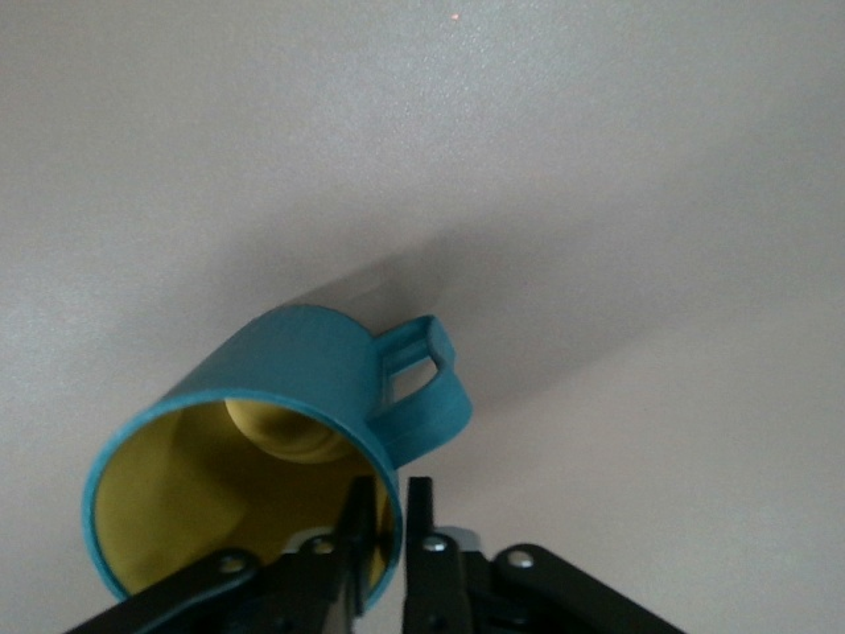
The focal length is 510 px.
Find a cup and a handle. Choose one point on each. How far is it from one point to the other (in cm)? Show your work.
Cup: pixel (244, 458), depth ≈ 20.7 cm
Handle: pixel (412, 425), depth ≈ 14.7 cm
Gap across the image ≈ 7.5 cm
Depth gap = 20.7 - 14.7 = 6.0 cm
Distance = √(gap across the image² + depth gap²) = √(7.5² + 6.0²) = 9.6 cm
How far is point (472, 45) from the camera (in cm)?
18.6
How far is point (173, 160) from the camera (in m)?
0.195
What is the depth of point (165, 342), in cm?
21.7
